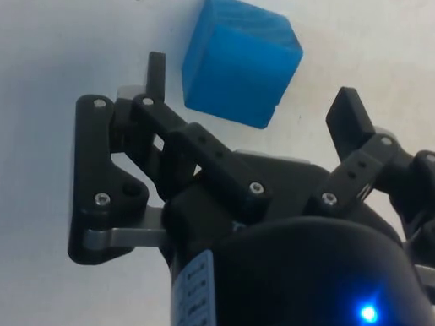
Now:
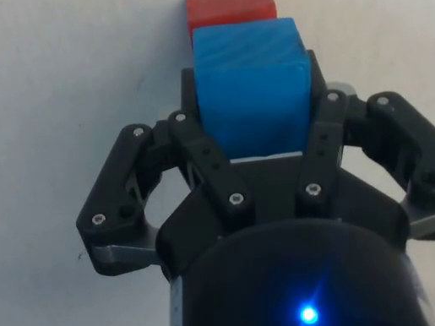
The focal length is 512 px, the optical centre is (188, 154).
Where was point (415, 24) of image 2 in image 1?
out of view
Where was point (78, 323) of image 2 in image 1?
out of view
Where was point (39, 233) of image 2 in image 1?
out of view
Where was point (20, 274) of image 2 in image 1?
out of view
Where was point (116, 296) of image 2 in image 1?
out of view
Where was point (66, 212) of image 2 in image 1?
out of view
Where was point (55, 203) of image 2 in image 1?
out of view
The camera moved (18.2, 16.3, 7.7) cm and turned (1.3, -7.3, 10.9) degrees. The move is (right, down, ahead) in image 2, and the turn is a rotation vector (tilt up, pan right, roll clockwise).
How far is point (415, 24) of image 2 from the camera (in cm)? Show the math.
Same point in image 1: out of view, so can't triangulate
Depth ~ 33.6 cm
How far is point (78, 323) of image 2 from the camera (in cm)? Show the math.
Same point in image 1: out of view, so can't triangulate
Depth ~ 49.0 cm
